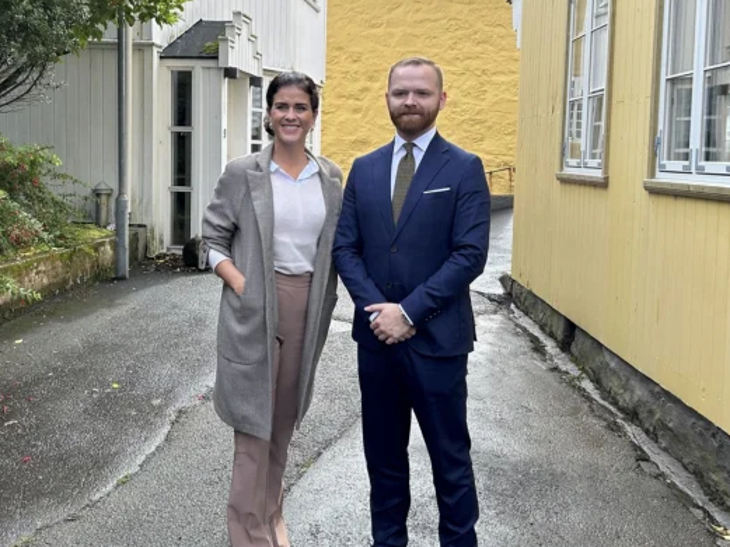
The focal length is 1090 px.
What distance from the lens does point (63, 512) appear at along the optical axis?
479 centimetres

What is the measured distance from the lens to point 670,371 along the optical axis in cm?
587

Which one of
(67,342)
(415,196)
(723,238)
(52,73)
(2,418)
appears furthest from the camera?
(52,73)

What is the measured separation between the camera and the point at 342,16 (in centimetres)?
2334

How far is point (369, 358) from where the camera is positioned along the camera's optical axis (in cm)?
400

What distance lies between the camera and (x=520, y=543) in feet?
15.0

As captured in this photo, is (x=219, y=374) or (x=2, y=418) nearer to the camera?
(x=219, y=374)

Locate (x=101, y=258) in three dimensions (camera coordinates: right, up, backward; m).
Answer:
(-2.76, 0.16, -11.44)

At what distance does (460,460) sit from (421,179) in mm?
1021

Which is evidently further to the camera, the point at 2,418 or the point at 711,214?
the point at 2,418

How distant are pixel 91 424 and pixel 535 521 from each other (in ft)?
8.85

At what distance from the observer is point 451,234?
12.7ft

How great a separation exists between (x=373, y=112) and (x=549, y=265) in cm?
1469

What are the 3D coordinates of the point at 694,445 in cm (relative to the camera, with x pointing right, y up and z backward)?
(166, -87, -550)

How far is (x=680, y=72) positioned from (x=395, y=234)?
9.19ft

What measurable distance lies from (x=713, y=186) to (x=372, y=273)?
2.05m

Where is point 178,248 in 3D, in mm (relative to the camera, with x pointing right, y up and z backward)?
(-2317, 313, -13591)

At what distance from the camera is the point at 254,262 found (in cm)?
398

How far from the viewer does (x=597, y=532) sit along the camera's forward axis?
15.5 ft

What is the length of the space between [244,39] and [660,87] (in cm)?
827

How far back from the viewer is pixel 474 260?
12.5 ft

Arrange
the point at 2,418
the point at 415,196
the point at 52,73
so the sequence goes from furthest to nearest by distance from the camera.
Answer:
the point at 52,73 → the point at 2,418 → the point at 415,196
